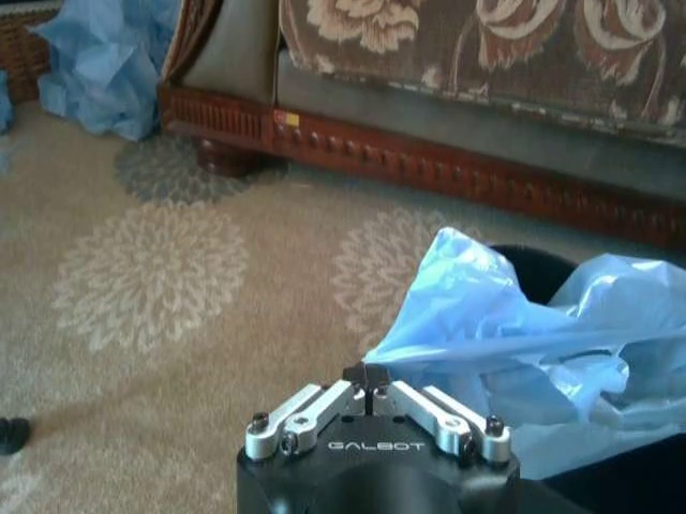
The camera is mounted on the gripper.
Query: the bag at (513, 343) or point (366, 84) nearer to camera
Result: the bag at (513, 343)
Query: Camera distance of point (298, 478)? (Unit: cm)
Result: 11.6 centimeters
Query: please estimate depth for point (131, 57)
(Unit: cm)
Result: 84.6 centimeters
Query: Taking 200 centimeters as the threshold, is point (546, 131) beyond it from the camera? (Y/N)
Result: N
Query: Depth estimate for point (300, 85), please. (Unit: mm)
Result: 731 millimeters
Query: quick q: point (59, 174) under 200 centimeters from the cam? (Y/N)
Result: Y
